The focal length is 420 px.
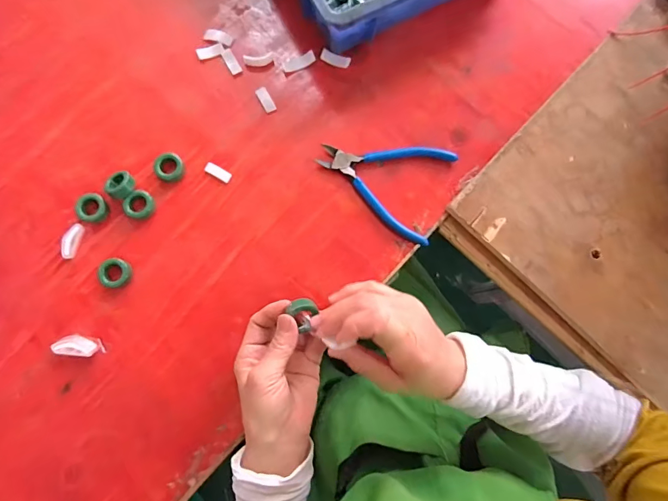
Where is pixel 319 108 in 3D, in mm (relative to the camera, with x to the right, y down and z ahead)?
(-17, -164, 483)

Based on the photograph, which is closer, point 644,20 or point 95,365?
point 95,365

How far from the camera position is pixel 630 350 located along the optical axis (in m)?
0.44

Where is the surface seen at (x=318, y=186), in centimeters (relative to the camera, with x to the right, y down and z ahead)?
(-1.7, -7.1, 46.6)

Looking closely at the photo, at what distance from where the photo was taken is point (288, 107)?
481 millimetres

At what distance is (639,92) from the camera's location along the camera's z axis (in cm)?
47.8

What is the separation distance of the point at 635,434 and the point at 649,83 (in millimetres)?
382

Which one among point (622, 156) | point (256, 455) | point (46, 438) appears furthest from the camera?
point (622, 156)

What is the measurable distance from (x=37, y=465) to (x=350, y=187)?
1.382ft

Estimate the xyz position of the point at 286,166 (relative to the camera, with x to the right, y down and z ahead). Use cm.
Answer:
(-5.3, -9.4, 46.9)

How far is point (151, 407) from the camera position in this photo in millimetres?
425

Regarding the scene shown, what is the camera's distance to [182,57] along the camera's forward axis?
488 mm

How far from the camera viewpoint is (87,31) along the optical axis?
1.618 ft

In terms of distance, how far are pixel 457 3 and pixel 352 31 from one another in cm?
14.7

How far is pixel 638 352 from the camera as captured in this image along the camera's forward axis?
441 millimetres

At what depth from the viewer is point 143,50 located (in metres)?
0.49

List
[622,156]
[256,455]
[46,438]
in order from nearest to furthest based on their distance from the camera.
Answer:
1. [256,455]
2. [46,438]
3. [622,156]

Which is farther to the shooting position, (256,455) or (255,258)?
(255,258)

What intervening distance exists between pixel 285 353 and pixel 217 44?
366 millimetres

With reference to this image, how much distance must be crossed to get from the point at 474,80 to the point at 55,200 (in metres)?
0.49

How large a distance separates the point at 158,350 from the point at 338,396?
21.0 cm

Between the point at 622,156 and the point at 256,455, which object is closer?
the point at 256,455

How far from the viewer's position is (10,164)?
0.46 metres
